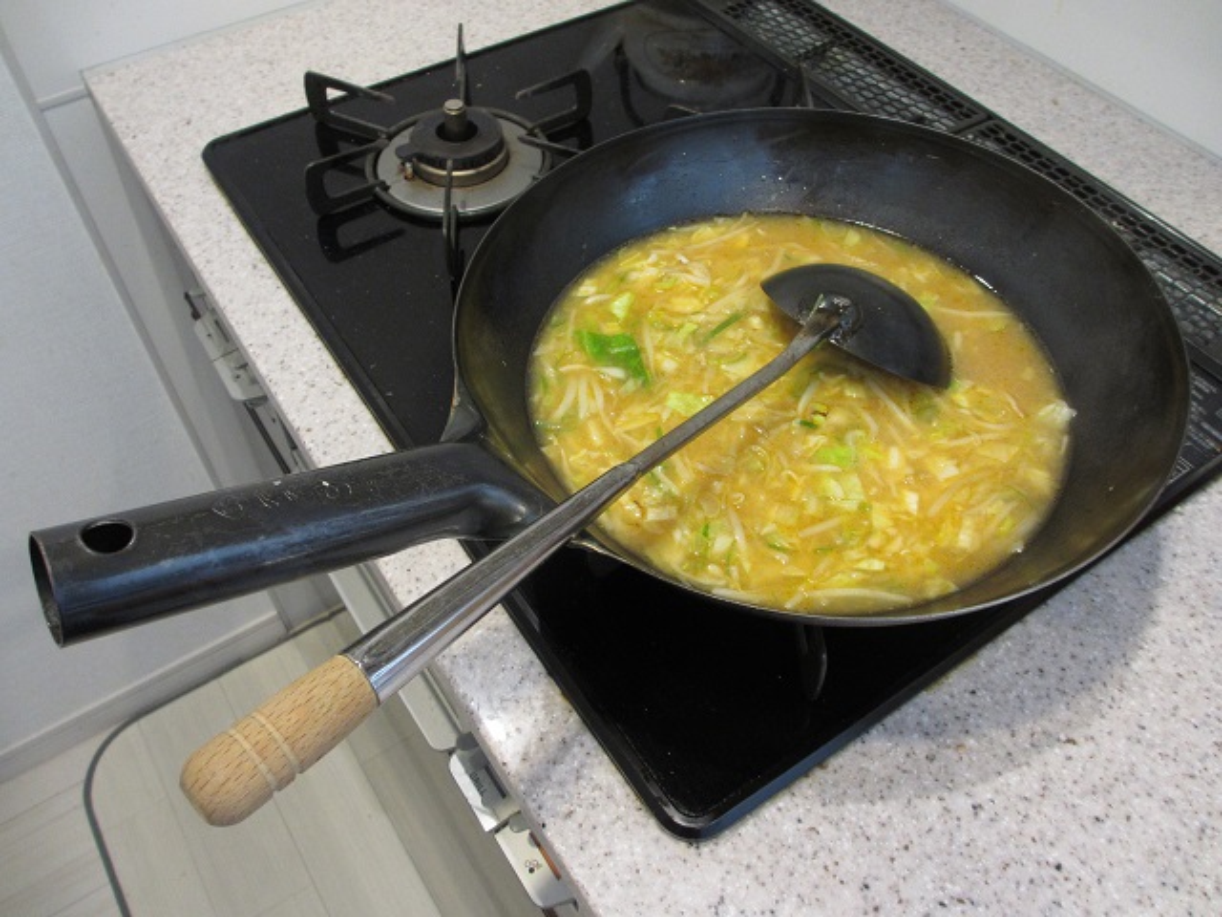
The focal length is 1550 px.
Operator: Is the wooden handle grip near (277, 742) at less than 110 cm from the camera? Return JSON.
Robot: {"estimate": true}
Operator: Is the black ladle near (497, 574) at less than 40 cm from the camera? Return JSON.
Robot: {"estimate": false}
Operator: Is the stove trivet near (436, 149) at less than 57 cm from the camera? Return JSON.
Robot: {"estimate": false}
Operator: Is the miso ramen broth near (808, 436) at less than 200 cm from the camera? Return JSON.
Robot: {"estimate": true}
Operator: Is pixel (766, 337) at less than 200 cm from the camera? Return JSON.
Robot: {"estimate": true}
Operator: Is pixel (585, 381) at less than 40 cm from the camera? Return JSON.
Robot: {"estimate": false}
